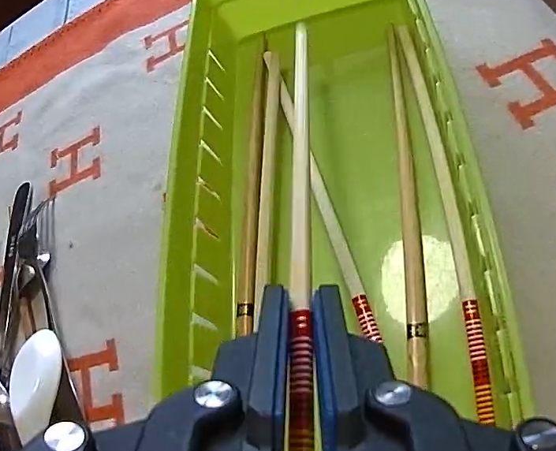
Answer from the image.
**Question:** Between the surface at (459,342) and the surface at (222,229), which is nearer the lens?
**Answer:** The surface at (459,342) is the nearer one.

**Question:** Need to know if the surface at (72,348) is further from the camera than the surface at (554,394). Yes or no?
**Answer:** Yes.

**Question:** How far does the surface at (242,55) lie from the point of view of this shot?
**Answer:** I'd estimate 10.6 in.

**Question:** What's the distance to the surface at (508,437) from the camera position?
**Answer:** It's roughly 2.9 in from the lens.

